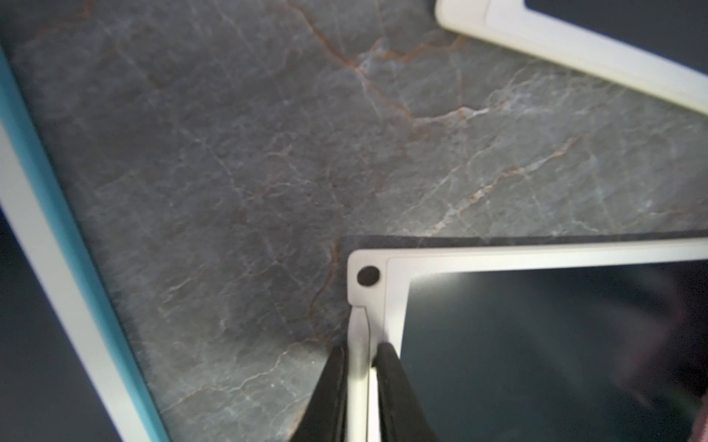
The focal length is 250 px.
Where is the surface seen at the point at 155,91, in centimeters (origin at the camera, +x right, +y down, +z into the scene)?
(-5.2, -3.1, 6.4)

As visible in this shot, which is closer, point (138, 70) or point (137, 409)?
point (138, 70)

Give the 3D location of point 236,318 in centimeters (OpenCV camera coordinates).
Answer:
(-4.2, 3.3, 8.7)

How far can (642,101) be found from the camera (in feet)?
0.26

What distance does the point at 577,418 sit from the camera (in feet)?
0.40

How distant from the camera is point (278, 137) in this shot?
71 mm

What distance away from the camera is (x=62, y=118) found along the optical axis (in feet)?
0.21

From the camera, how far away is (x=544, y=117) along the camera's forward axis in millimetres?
77

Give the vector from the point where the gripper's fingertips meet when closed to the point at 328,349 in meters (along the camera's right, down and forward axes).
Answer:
(-0.010, -0.003, 0.001)

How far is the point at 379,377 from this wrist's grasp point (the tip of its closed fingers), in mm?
16

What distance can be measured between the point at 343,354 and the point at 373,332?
14 mm

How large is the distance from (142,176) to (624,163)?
0.15 metres

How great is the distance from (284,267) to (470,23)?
0.282 ft

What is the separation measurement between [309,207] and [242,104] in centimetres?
3.2

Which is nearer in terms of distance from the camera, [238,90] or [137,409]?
[238,90]

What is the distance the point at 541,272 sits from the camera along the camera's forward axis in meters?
0.09

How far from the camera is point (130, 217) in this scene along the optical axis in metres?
0.07

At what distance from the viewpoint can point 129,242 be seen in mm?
75

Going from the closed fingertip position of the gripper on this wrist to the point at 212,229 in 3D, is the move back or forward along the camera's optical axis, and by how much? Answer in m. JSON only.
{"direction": "back", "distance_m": 0.018}

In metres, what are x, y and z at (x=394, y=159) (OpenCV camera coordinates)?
(0.012, -0.017, 0.076)

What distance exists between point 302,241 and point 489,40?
0.08m

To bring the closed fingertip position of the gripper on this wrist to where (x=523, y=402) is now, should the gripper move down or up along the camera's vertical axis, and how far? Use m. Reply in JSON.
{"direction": "down", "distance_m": 0.029}

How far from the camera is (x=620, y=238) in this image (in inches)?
3.74

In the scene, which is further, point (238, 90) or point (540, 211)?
point (540, 211)

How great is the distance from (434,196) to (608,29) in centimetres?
6.4
